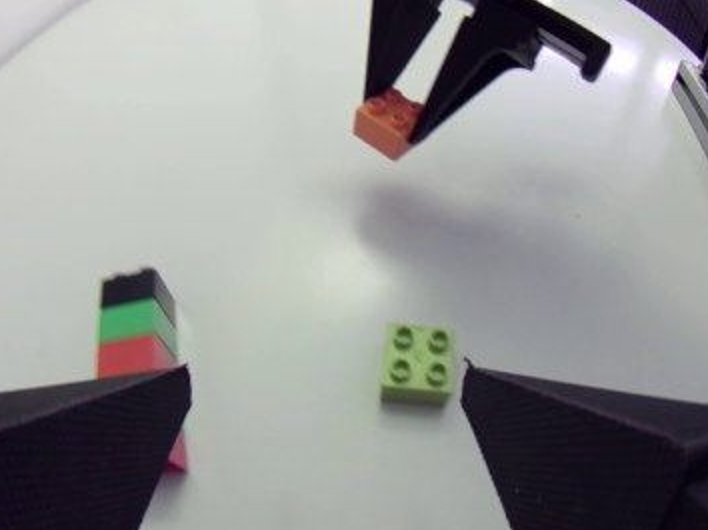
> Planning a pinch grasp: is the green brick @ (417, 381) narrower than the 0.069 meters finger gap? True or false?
true
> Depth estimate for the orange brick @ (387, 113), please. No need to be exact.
0.23 meters
